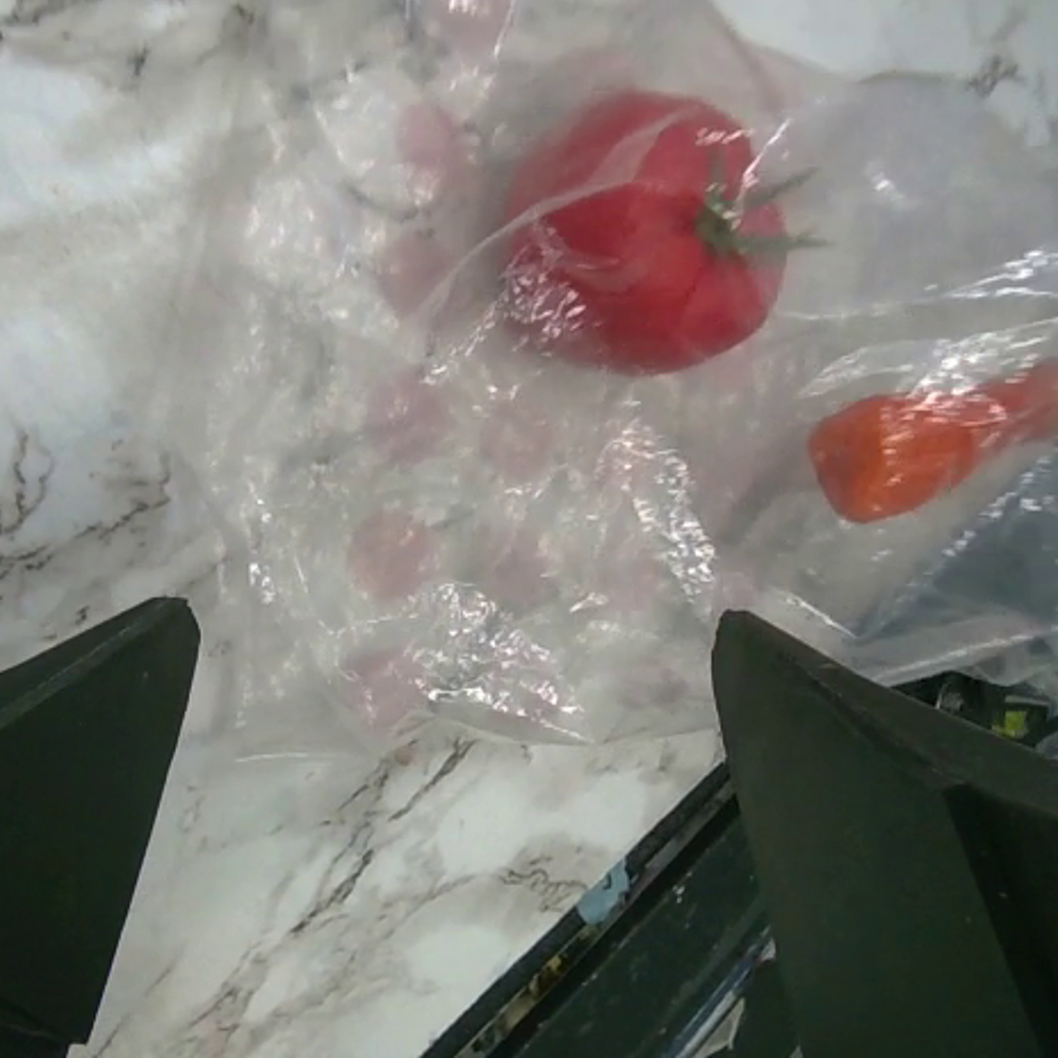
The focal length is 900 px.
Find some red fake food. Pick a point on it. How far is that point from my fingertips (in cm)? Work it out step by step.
Where the fingertips would meet: pixel (444, 634), depth: about 14.9 cm
Red fake food: pixel (646, 258), depth: about 22.8 cm
Ahead = object depth - fingertip depth = 22.8 - 14.9 = 7.9 cm
Right of the fingertips: about 4.8 cm
Down from the fingertips: about -8.6 cm
Straight-line distance = sqrt(ahead^2 + right^2 + down^2) = sqrt(7.9^2 + 4.8^2 + (-8.6)^2) = 12.6 cm
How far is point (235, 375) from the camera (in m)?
0.23
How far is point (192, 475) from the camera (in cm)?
22.3
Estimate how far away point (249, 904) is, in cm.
23.8
